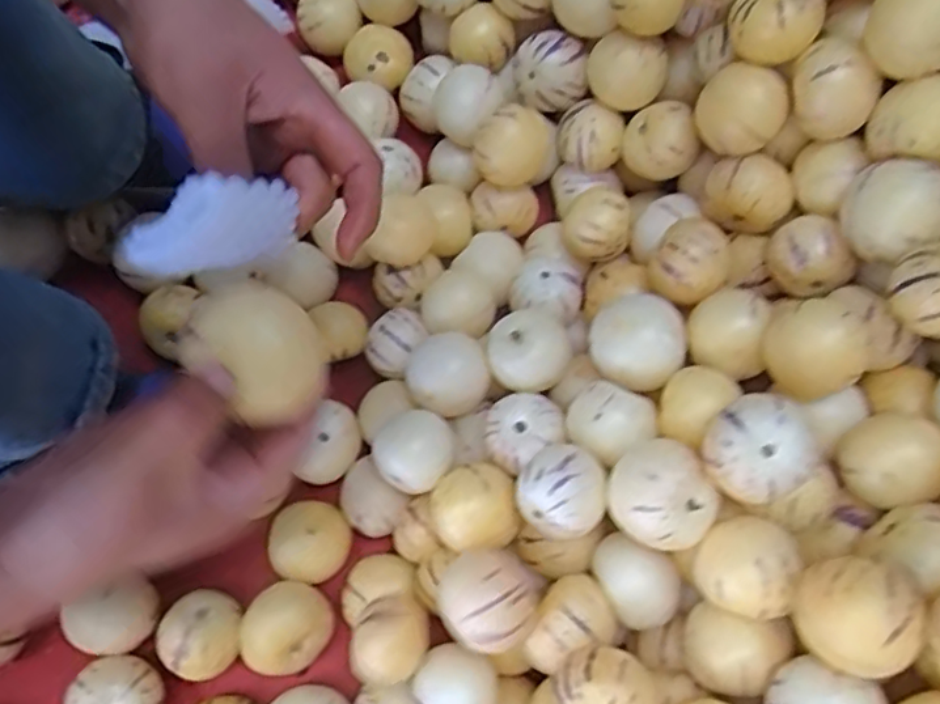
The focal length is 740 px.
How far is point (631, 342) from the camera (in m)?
0.407
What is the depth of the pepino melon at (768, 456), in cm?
36.3
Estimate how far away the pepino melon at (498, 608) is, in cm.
39.7
